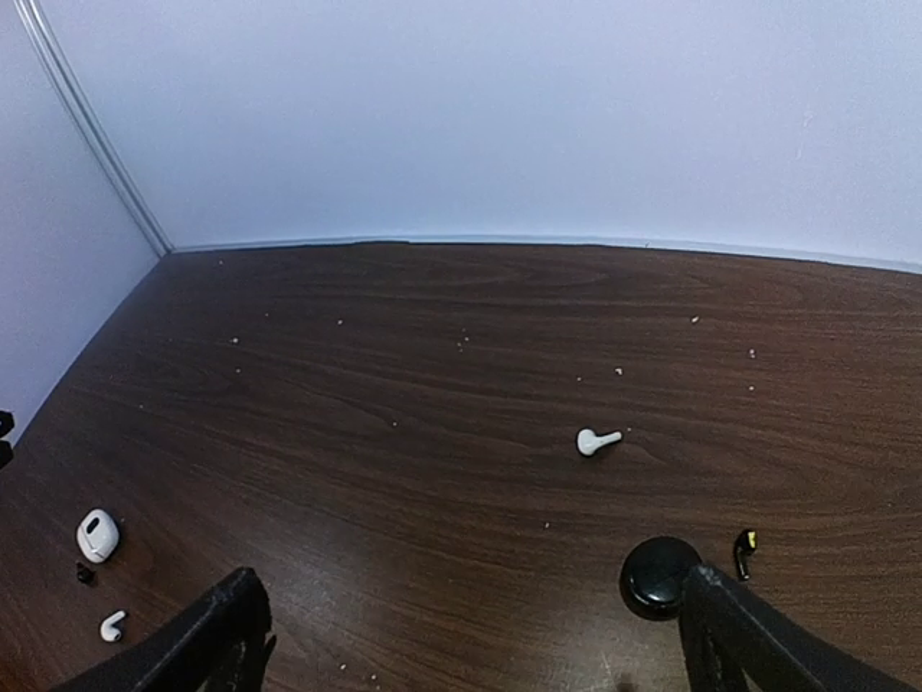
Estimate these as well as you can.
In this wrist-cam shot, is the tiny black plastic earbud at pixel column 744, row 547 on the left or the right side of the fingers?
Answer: right
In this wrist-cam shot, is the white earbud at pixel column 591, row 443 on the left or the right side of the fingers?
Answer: right
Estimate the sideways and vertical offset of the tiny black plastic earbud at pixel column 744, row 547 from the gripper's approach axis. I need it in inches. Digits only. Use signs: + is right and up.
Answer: 6.6, -5.0
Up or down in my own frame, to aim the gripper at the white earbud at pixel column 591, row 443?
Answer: down
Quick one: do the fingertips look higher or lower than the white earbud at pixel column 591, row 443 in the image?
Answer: lower
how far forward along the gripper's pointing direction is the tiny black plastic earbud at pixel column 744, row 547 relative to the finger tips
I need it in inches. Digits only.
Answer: 4.6
